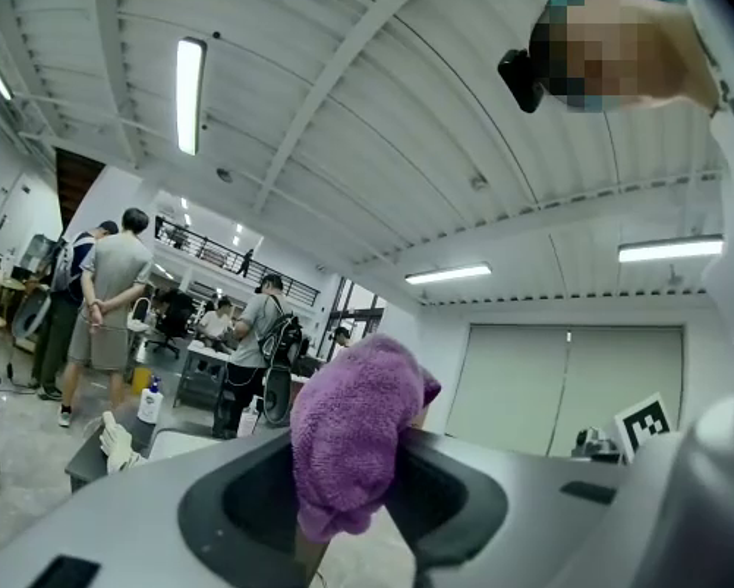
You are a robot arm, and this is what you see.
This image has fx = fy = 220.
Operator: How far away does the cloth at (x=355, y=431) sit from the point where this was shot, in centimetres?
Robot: 6.7 cm from the camera.
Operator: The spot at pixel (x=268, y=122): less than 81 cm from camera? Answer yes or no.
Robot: no
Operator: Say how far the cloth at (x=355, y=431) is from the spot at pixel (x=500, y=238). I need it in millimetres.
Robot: That's roughly 2453 mm.
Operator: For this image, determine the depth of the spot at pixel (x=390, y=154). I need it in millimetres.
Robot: Somewhere near 1769 mm.
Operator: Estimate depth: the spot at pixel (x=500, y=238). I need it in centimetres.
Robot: About 205.1 cm from the camera.
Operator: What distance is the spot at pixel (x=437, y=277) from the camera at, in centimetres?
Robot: Maybe 283.8 cm.
